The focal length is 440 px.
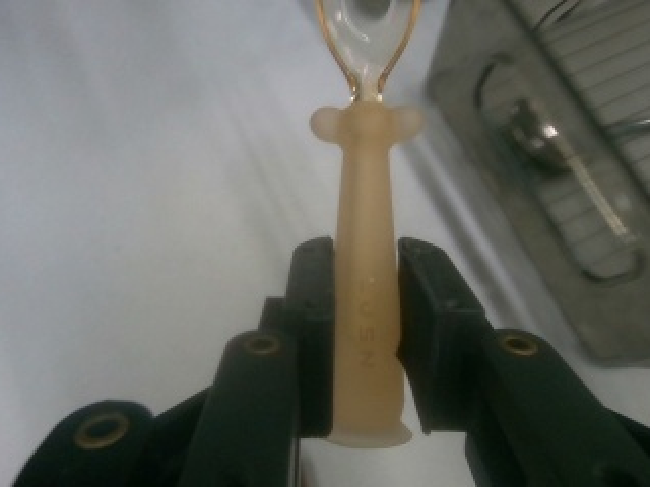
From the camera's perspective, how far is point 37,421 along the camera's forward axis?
17.2cm

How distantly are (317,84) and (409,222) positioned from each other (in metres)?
0.08

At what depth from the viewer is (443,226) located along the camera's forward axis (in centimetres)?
19.3

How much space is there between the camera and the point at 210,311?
0.18 metres

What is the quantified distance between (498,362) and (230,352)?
0.129 ft

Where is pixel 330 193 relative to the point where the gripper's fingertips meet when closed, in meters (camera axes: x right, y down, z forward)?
(-0.007, -0.029, 0.085)

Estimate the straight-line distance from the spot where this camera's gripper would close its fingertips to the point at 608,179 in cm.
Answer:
7.6

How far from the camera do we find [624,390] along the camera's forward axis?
0.570ft

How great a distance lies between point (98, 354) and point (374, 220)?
14.7cm

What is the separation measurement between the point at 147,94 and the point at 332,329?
0.19 metres

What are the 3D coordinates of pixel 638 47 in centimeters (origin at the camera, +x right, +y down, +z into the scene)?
(15.4, -9.6, 21.5)

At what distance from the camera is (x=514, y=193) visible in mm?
174

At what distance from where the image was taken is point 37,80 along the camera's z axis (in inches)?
8.42

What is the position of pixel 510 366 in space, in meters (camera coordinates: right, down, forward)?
(0.026, 0.017, 0.062)

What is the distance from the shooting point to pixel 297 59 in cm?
21.6

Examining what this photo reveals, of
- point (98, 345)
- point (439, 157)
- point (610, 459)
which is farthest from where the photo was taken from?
point (439, 157)

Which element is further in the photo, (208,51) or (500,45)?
(208,51)

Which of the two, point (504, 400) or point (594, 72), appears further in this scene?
point (594, 72)

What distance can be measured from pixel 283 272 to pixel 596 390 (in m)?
0.13

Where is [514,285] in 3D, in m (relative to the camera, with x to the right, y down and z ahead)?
(0.080, 0.018, 0.185)

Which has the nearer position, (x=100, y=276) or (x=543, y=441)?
(x=543, y=441)

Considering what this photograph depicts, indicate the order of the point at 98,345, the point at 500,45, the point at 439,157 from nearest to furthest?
the point at 500,45
the point at 98,345
the point at 439,157

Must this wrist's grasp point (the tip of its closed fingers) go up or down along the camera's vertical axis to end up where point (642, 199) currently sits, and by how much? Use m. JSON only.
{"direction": "up", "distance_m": 0.018}

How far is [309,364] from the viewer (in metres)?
0.07

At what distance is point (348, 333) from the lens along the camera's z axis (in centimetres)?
8.1

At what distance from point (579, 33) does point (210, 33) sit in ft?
0.60

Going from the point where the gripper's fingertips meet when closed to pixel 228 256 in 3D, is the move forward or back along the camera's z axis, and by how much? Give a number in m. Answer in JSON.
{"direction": "forward", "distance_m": 0.077}
